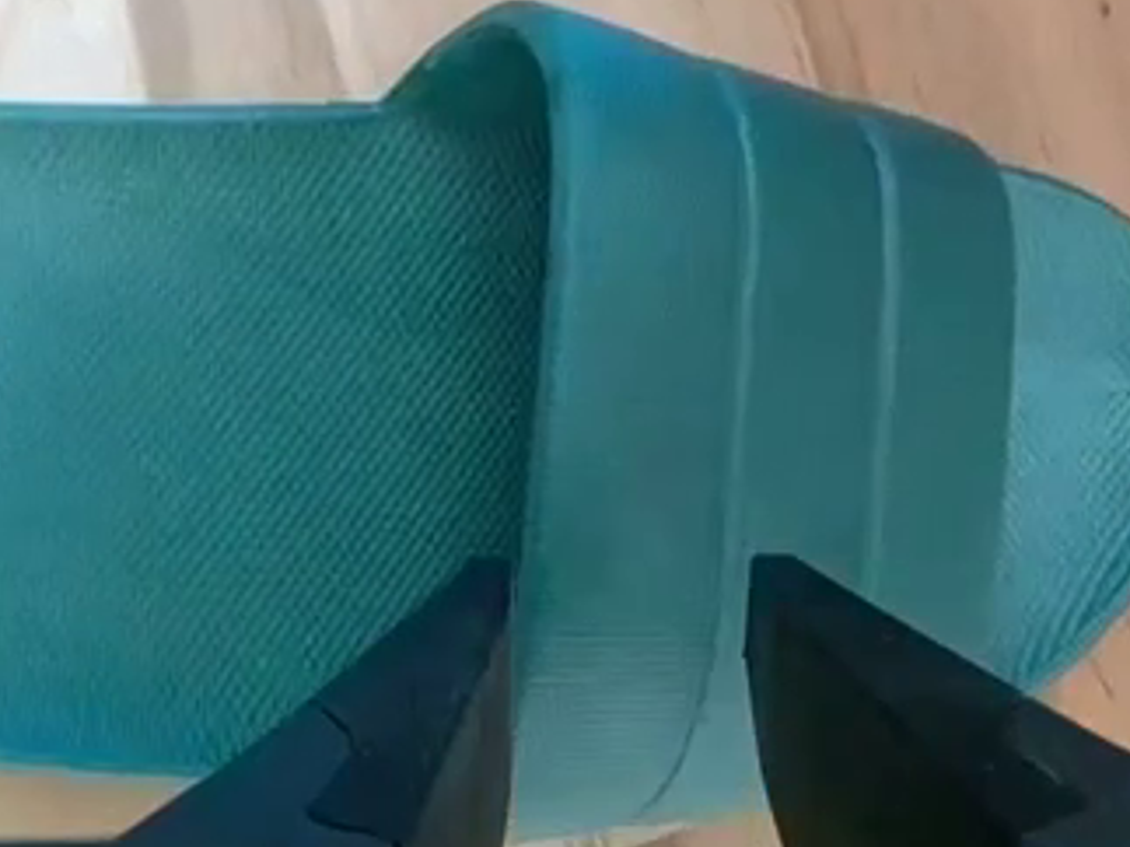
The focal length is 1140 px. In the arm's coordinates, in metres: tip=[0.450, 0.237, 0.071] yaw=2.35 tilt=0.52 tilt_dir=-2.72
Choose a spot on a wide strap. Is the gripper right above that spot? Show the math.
Wide strap: at (746, 439)
Going straight down, the gripper lands at: (619, 598)
Gap right in the image ≈ 0.015 m
Gap up in the image ≈ 0.017 m
Image right, in the arm's axes = (cos(yaw), sin(yaw)) = (cos(2.35), sin(2.35)) = (-0.703, 0.711)
Image up, in the arm's axes = (-sin(yaw), cos(yaw)) = (-0.711, -0.703)
Move = gap right * image right + gap up * image up = 0.015 * (-0.703, 0.711) + 0.017 * (-0.711, -0.703) = (-0.023, -0.001) m
Goal = tip + move = (0.450, 0.237) + (-0.023, -0.001) = (0.427, 0.236) m
Distance to move = sqrt((-0.023)^2 + (-0.001)^2) = 0.023 m
Lined up (within 0.02 m)? 0.023 >= 0.02, so no
